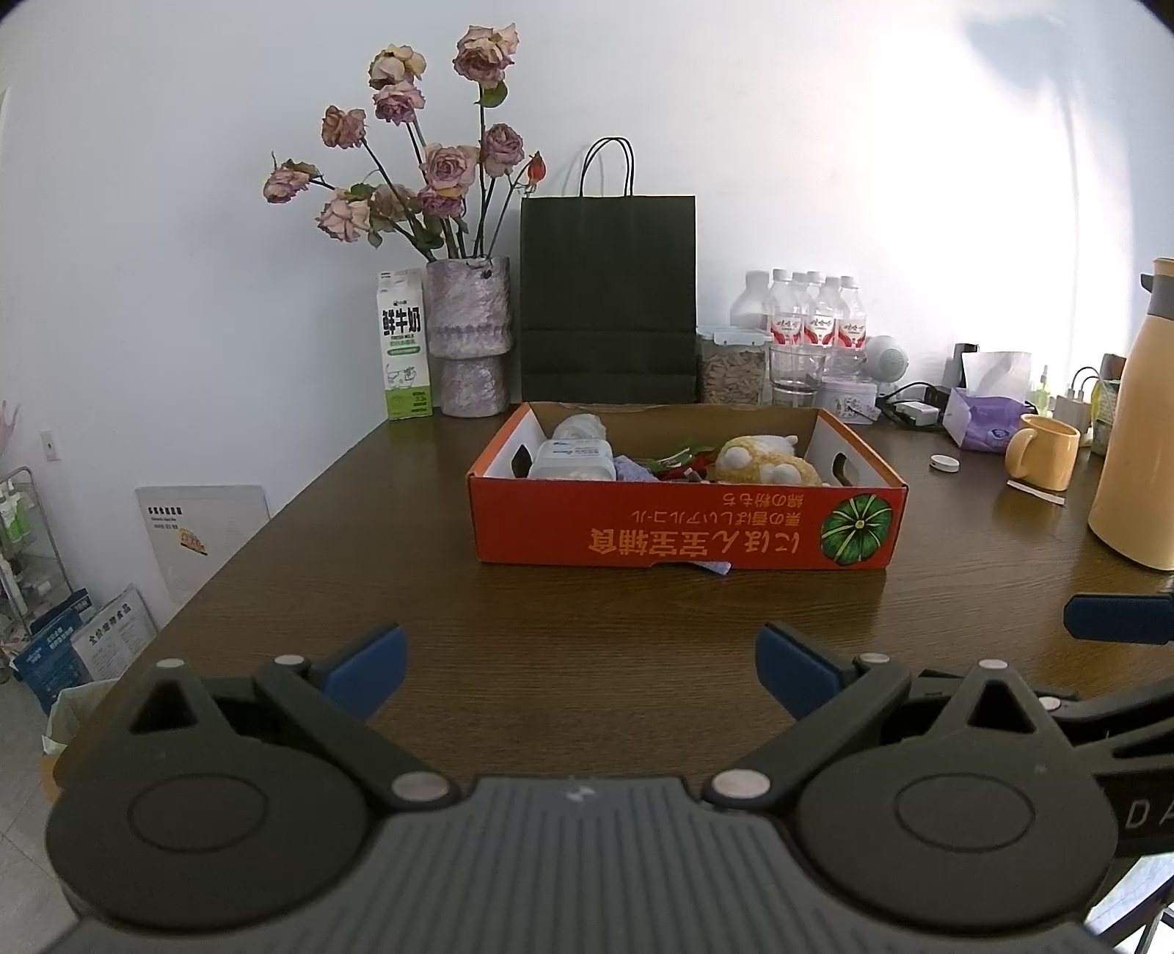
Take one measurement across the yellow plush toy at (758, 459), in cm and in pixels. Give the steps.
True size ≈ 8.6 cm
Endpoints: (714, 458), (807, 461)
Size in pixels = √((807 - 714)² + (461 - 458)²) = 93 px
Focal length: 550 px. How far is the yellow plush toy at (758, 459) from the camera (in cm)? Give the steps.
Distance from the camera = focal length · true size / size in pixels = 550 · 8.6 / 93 = 50.9 cm
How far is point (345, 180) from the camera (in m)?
0.782
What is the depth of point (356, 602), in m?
0.375
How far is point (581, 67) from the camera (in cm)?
70.1
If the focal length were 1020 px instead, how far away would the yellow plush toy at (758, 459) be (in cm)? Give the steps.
Distance from the camera = focal length · true size / size in pixels = 1020 · 8.6 / 93 = 94.3 cm
